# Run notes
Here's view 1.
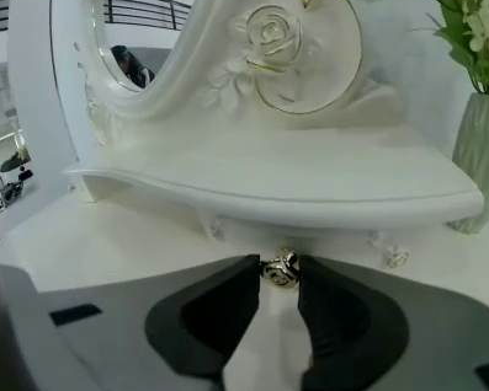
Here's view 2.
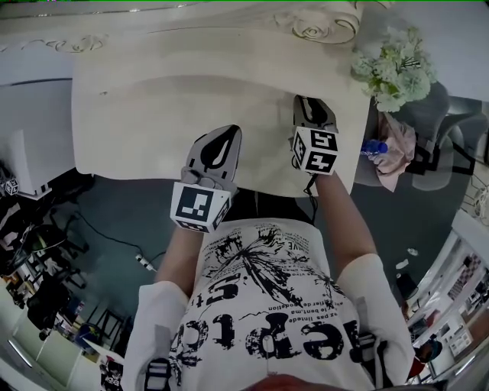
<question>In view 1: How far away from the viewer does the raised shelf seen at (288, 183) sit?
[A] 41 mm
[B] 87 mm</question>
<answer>[B] 87 mm</answer>
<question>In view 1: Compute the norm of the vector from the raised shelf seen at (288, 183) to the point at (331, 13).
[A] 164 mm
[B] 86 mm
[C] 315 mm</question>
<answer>[A] 164 mm</answer>
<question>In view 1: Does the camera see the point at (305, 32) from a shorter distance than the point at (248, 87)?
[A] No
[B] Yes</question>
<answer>[B] Yes</answer>
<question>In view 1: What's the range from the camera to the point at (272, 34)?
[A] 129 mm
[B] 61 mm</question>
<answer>[A] 129 mm</answer>
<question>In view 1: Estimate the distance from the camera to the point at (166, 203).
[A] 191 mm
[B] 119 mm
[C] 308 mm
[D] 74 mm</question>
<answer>[C] 308 mm</answer>
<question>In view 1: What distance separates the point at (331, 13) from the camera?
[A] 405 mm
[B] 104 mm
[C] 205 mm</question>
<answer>[B] 104 mm</answer>
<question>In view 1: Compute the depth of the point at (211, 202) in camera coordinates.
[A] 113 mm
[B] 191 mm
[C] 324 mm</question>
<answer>[A] 113 mm</answer>
